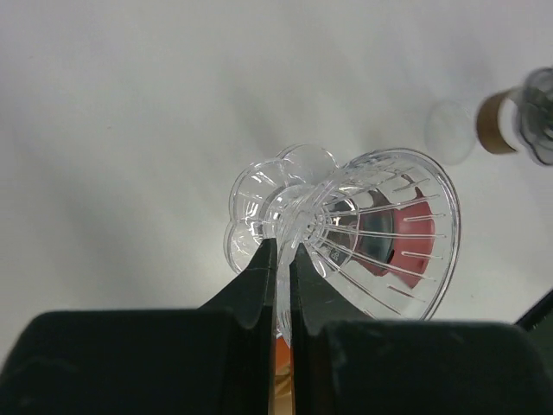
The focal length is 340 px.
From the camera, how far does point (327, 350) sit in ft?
0.111

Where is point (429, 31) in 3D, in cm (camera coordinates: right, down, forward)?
(19.1, -22.8, 43.1)

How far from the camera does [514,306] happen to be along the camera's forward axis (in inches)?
19.46

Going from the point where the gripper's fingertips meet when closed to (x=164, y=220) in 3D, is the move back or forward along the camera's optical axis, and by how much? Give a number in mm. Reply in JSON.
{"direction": "forward", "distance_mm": 213}

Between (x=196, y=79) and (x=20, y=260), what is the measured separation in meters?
0.254

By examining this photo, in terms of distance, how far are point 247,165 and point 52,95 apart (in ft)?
0.672

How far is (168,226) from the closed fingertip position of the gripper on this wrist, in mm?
246

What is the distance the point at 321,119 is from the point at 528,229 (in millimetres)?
356

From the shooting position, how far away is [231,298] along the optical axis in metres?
0.085

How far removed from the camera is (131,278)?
1.170 ft

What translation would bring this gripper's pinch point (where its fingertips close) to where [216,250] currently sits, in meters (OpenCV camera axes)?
(-0.073, 0.028, 0.229)

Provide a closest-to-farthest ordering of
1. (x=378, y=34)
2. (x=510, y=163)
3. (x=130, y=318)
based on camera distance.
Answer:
(x=130, y=318)
(x=378, y=34)
(x=510, y=163)

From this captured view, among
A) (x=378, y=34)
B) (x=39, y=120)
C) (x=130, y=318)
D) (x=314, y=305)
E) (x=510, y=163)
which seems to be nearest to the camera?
(x=130, y=318)

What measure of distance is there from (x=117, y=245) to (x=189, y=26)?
24.5 cm

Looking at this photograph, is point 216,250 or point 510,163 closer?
point 216,250

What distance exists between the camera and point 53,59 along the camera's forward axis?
32.7 cm

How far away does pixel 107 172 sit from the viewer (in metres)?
0.345

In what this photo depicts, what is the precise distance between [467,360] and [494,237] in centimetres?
53.1

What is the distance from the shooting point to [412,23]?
0.425 meters

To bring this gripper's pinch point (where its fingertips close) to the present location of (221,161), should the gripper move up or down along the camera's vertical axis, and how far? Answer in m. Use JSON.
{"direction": "up", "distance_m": 0.071}

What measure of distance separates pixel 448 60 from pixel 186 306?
0.452m

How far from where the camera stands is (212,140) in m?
0.370

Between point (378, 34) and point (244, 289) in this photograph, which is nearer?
point (244, 289)

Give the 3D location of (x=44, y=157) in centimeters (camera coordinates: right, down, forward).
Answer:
(-23.3, -5.0, 33.0)

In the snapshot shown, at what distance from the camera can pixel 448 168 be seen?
0.450 metres

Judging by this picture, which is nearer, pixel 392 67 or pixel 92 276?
pixel 92 276

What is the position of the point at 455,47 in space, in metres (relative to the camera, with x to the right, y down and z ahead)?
(0.232, -0.212, 0.443)
